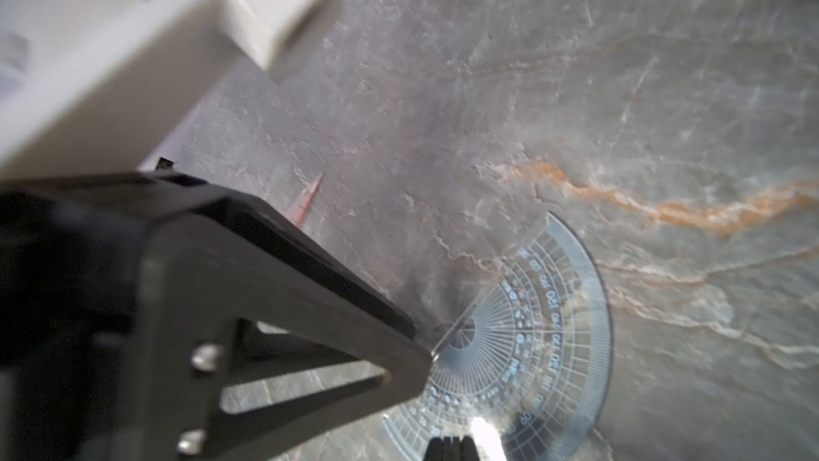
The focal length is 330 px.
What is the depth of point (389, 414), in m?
0.14
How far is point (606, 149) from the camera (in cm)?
11.1
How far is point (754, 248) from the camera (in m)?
0.09
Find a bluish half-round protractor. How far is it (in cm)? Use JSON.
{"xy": [546, 342], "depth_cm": 11.0}
